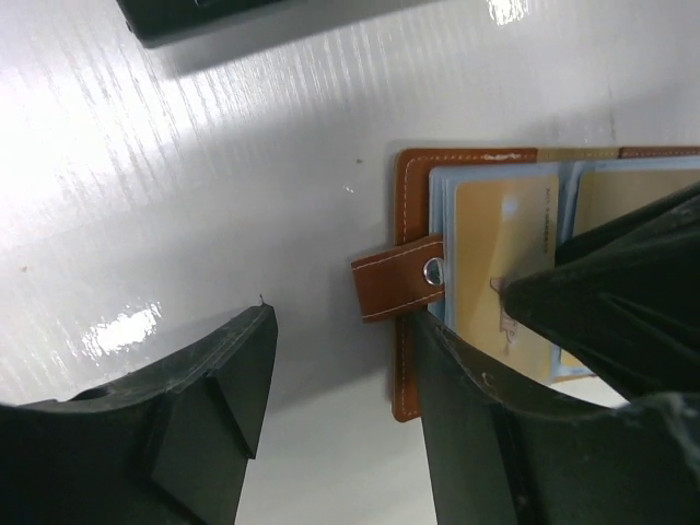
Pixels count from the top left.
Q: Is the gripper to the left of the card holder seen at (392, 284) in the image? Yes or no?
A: yes
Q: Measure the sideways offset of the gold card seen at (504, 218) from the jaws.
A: 5.6 centimetres right
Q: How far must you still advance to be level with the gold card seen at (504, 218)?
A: 2.6 centimetres
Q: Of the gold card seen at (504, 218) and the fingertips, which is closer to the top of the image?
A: the gold card seen at (504, 218)
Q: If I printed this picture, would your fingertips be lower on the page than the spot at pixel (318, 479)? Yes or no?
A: no
